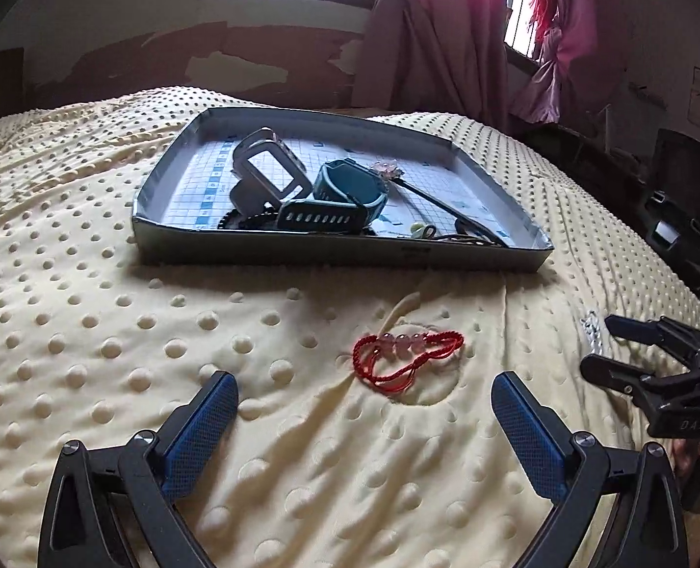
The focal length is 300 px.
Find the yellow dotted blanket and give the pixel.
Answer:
(91,311)

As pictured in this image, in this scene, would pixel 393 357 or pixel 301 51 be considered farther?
pixel 301 51

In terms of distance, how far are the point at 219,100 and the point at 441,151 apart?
421mm

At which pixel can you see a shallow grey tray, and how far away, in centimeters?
[312,252], 17.4 centimeters

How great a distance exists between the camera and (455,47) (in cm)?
79.1

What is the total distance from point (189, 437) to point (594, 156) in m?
1.468

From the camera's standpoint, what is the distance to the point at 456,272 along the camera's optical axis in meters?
0.213

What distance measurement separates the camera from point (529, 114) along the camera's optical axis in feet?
3.220

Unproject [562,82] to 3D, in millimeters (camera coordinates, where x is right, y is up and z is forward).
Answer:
(1045, 1020, 964)

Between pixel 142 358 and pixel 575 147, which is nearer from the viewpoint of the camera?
pixel 142 358

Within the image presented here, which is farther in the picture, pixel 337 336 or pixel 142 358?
pixel 337 336

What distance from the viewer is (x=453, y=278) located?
0.677 ft

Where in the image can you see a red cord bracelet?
(406,355)

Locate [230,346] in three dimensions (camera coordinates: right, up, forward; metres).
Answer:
(-0.051, -0.027, 0.120)

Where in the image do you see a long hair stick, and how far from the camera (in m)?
[425, 196], 0.277 m

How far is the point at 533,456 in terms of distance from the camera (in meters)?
0.067

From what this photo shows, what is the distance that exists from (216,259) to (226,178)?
0.112 m

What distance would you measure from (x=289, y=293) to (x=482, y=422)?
4.62 inches

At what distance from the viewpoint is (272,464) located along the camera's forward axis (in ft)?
0.286

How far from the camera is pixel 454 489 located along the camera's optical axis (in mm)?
94

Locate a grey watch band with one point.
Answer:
[268, 169]

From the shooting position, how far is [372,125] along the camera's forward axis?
1.176ft

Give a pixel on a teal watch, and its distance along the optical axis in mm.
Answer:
(346, 196), 178 mm
